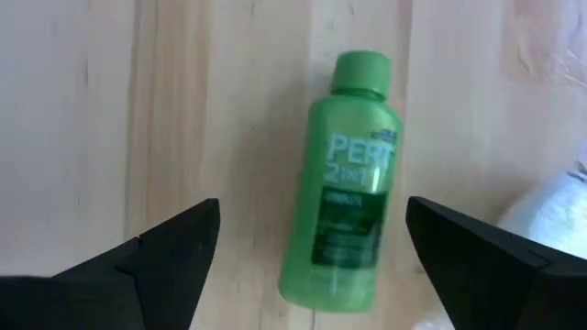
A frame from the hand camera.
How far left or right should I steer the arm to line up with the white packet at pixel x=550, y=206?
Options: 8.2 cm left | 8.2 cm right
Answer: 8.2 cm right
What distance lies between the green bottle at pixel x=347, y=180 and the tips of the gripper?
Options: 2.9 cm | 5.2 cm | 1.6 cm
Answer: 1.6 cm
